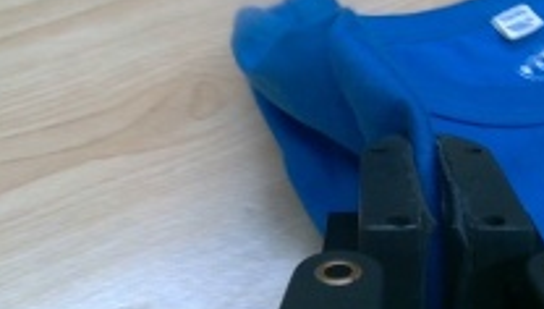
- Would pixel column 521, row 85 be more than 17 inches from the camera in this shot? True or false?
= false
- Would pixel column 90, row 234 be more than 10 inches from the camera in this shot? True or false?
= false
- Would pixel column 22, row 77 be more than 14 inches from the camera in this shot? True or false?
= false
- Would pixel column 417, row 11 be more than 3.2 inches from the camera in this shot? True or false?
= true
